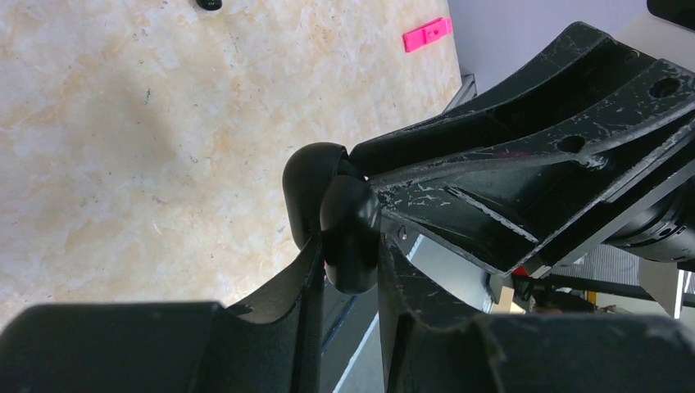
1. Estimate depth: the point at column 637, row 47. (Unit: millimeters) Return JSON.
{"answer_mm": 154}
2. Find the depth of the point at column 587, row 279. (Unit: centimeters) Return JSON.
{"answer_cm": 413.4}
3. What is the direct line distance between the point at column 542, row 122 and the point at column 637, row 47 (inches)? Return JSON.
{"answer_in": 1.9}
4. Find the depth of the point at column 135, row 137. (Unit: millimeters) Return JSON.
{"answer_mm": 228}
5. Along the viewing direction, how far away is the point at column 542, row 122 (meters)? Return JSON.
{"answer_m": 0.163}
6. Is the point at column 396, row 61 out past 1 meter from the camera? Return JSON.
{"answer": false}
